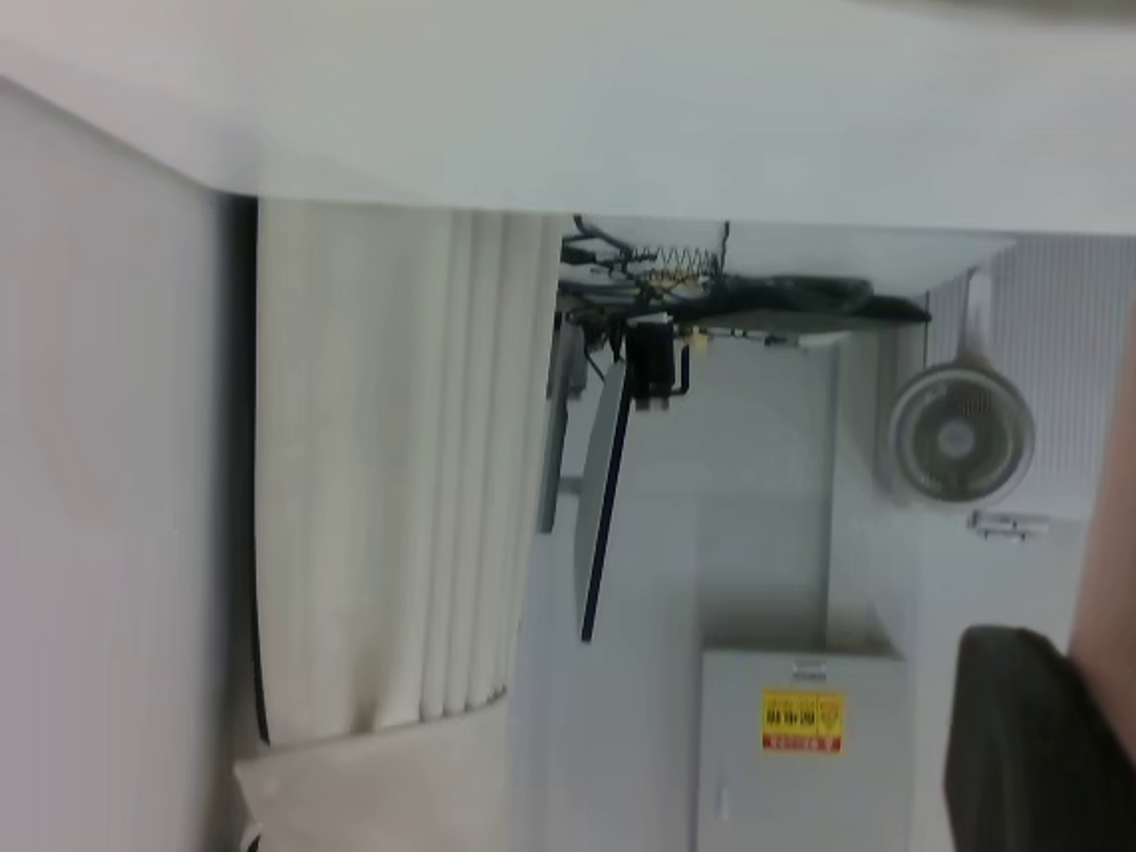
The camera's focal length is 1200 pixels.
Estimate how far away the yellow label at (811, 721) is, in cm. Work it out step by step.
Physical size ~ 16.3 cm
Endpoints: (761, 721), (845, 721)
Size in the image = 845 - 761 = 84 px
Depth = focal length * physical size / size in the image = 1200 * 16.3 / 84 = 232.9 cm
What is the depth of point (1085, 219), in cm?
63.8
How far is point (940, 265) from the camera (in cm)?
148.4
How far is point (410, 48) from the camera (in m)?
0.417
